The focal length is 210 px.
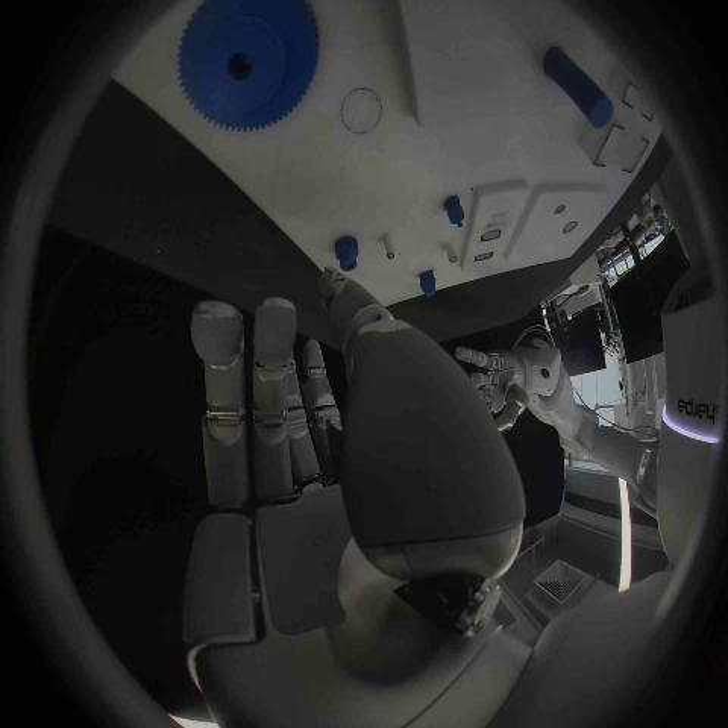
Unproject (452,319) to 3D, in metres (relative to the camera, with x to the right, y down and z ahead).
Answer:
(0.220, -0.084, 0.450)

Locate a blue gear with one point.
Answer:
(249, 58)

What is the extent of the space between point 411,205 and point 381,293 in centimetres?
14.0

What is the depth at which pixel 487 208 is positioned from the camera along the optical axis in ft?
0.46

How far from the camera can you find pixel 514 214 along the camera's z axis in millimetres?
148

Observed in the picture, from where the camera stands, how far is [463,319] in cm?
46.8

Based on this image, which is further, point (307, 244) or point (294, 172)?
point (307, 244)

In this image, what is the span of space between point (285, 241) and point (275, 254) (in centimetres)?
1.8

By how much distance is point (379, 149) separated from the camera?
100 millimetres

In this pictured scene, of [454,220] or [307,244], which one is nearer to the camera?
[454,220]

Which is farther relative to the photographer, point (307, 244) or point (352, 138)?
point (307, 244)

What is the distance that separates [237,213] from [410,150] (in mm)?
128

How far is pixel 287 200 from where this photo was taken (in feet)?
0.40

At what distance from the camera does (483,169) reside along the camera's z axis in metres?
0.11

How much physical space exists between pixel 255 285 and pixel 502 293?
1.431 ft

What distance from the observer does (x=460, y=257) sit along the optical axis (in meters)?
0.22

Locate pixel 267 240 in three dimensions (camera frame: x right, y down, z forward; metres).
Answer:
(-0.081, -0.087, 0.156)

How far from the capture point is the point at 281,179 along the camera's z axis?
0.349ft
